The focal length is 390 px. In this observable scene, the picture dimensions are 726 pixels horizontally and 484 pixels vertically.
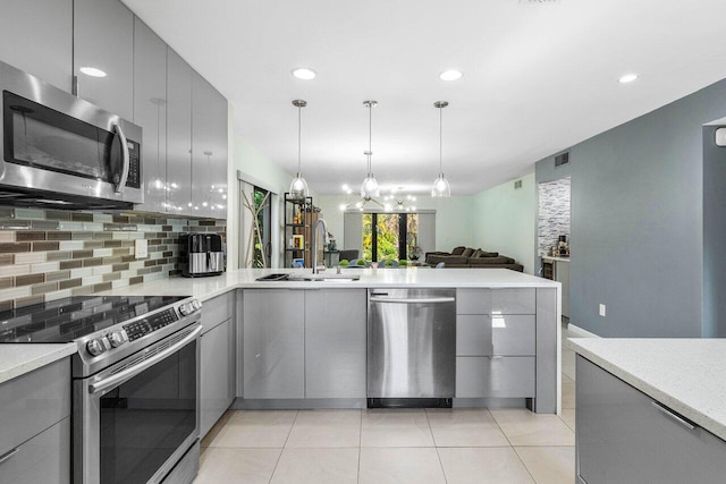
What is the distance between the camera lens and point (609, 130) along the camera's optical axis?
423 cm

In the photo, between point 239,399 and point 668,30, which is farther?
point 239,399

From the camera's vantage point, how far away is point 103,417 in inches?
49.6

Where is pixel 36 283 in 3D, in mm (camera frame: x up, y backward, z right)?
(-181, -1685, -1404)

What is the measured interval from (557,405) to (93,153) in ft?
9.71

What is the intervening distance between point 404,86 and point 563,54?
3.45ft

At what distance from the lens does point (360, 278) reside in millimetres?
2814

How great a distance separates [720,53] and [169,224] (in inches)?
148

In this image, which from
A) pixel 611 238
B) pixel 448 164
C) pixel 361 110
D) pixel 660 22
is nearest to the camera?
pixel 660 22

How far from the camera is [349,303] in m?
2.61

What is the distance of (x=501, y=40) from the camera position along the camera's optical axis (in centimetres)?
221

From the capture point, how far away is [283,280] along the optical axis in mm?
2793

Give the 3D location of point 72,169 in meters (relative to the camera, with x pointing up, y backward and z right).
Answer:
(0.26, -1.39, -1.04)

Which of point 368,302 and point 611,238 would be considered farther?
point 611,238

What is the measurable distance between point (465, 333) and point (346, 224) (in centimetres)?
857

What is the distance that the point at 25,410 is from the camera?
3.28 ft

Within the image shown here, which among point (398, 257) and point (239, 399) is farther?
point (398, 257)

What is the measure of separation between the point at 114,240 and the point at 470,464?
7.52 ft

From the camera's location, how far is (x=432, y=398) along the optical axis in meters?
2.70

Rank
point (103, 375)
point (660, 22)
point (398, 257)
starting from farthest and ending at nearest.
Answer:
point (398, 257) > point (660, 22) > point (103, 375)

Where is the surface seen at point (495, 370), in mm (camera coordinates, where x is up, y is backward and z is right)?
(-856, -2613, 882)

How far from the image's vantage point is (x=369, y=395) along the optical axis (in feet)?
8.61

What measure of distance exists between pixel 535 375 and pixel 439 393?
66 centimetres
